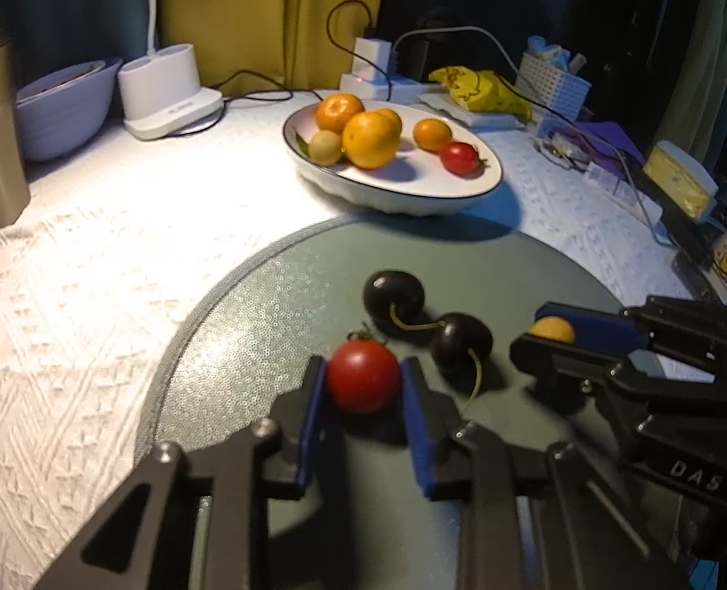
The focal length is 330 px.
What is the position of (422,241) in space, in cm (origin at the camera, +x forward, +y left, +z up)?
(19.8, -3.7, 3.3)

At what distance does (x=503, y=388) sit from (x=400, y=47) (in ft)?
1.461

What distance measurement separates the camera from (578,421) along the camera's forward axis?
13.2 centimetres

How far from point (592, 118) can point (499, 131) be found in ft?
0.884

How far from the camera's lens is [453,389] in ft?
0.451

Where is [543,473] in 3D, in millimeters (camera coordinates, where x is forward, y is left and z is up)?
(62, -43, -43)

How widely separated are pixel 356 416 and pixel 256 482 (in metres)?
0.067

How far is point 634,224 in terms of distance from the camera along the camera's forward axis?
0.293 meters

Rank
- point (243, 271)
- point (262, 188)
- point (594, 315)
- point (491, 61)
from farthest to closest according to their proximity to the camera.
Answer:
point (491, 61)
point (262, 188)
point (243, 271)
point (594, 315)

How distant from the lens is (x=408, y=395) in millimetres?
102

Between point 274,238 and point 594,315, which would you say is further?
point 274,238

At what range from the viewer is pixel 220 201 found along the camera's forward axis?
19.6 cm

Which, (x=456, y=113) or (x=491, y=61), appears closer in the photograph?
(x=456, y=113)

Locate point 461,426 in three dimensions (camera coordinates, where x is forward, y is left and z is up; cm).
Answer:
(7.9, -2.6, -3.5)

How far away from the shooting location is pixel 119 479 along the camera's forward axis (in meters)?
0.086

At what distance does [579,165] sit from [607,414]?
40.4cm

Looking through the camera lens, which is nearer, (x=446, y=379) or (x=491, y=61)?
(x=446, y=379)

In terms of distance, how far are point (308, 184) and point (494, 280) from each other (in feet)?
0.467

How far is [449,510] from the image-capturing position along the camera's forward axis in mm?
104

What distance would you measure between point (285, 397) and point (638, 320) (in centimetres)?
15.8

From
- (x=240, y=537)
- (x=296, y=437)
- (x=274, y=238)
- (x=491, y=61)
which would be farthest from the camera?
(x=491, y=61)

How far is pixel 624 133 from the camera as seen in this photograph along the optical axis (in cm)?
40.4

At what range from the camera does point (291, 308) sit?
15.2cm
